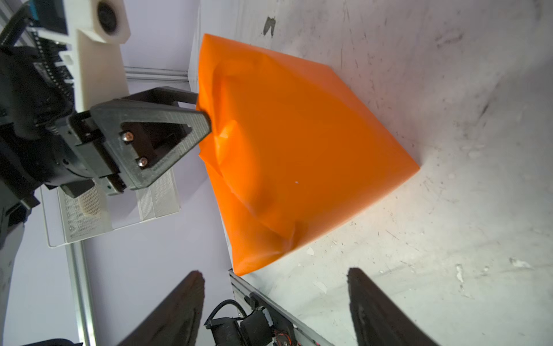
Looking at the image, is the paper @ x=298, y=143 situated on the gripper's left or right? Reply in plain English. With respect to the fingers, the paper @ x=298, y=143 is located on the right.
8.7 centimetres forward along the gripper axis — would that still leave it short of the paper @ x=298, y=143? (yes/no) No.
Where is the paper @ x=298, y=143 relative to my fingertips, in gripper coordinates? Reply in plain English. Using the gripper's own axes, the move from the fingertips to the paper @ x=298, y=143 is 1.5 centimetres to the right, 5.1 centimetres up and 3.9 centimetres forward.
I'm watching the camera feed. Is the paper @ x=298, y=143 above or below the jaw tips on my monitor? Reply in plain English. In the frame, the paper @ x=298, y=143 is above the jaw tips.
